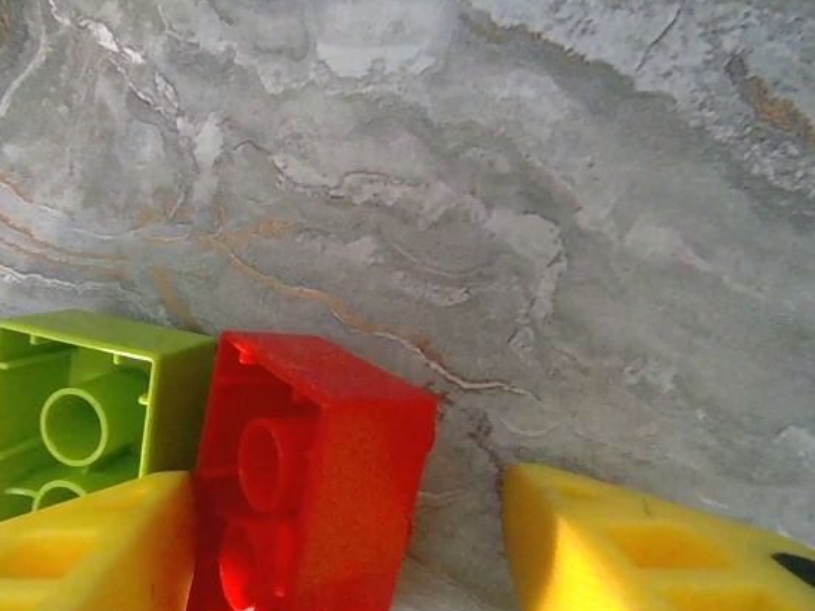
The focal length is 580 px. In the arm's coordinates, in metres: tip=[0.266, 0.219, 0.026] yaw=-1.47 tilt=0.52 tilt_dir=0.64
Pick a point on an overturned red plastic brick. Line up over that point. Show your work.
Overturned red plastic brick: at (313, 462)
Spot straight below the gripper: (351, 496)
Error right in the picture ≈ 0.000 m
Error up in the picture ≈ 0.011 m
Picture right, in the arm's axes = (cos(yaw), sin(yaw)) = (cos(-1.47), sin(-1.47)) = (0.101, -0.995)
Picture up, in the arm's axes = (-sin(yaw), cos(yaw)) = (0.995, 0.101)
Move = error right · picture right + error up · picture up = 0.000 · (0.101, -0.995) + 0.011 · (0.995, 0.101) = (0.011, 0.001) m
Goal = tip + move = (0.266, 0.219) + (0.011, 0.001) = (0.277, 0.220) m
Distance to move = √(0.011² + 0.001²) = 0.011 m
Lined up to begin with (within 0.02 m)? 0.011 < 0.02, so yes
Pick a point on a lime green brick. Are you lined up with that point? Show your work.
Lime green brick: at (84, 411)
Spot straight below the gripper: (351, 496)
Error right in the picture ≈ -0.045 m
Error up in the picture ≈ 0.014 m
Picture right, in the arm's axes = (cos(yaw), sin(yaw)) = (cos(-1.47), sin(-1.47)) = (0.101, -0.995)
Picture up, in the arm's axes = (-sin(yaw), cos(yaw)) = (0.995, 0.101)
Move = error right · picture right + error up · picture up = -0.045 · (0.101, -0.995) + 0.014 · (0.995, 0.101) = (0.009, 0.046) m
Goal = tip + move = (0.266, 0.219) + (0.009, 0.046) = (0.275, 0.265) m
Distance to move = √(0.009² + 0.046²) = 0.047 m
Lined up (within 0.02 m)? 0.047 ≥ 0.02, so no
